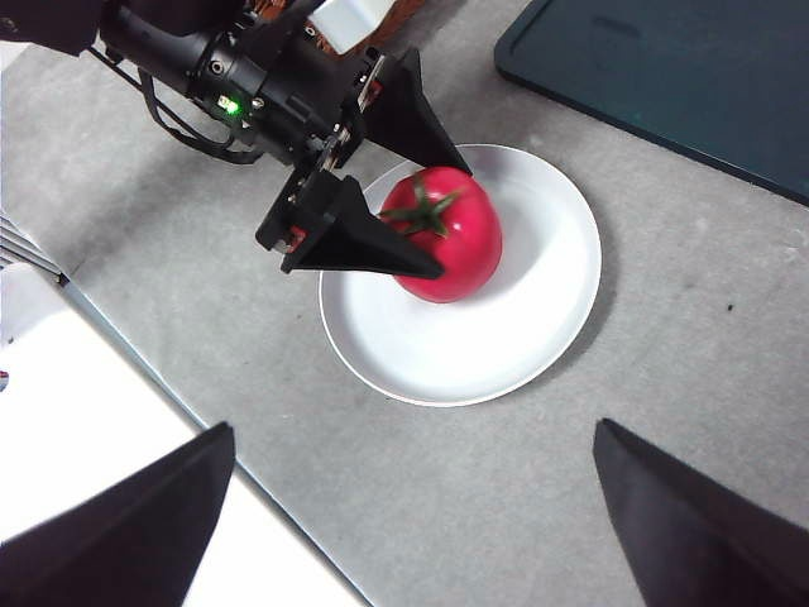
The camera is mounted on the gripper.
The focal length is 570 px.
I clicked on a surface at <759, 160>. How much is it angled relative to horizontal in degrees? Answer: 3°
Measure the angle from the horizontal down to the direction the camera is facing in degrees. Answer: 60°
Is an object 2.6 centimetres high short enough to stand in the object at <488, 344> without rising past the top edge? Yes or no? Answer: no
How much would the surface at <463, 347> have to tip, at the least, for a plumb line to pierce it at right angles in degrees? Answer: 0°
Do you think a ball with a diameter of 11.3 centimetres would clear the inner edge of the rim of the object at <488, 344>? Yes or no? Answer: yes
